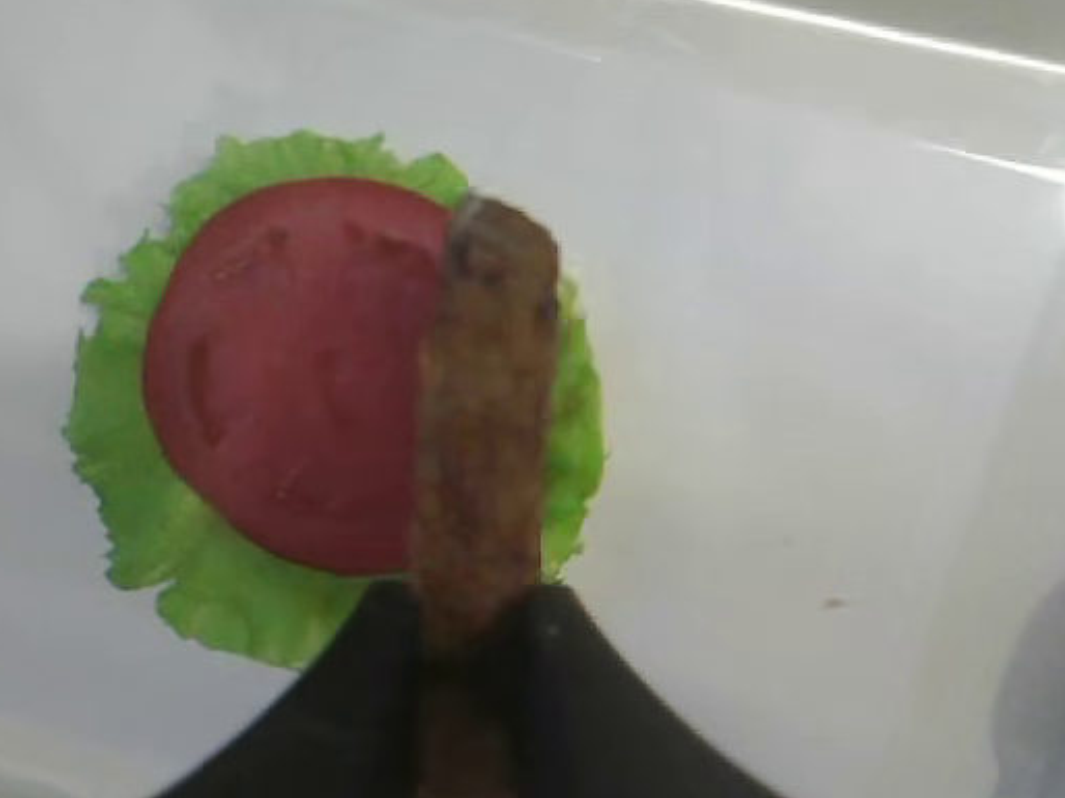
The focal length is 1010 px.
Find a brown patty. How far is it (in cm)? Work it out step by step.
Location: (483, 432)
Endpoints: (415, 509), (541, 519)
Apparent size = √((541 − 415)² + (519 − 509)²) = 126 px
True size ≈ 1.4 cm
Depth = focal length × true size / apparent size = 1010 × 1.4 / 126 = 11.2 cm
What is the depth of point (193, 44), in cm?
23.7
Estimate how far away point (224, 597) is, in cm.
23.5
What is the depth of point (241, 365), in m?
0.217
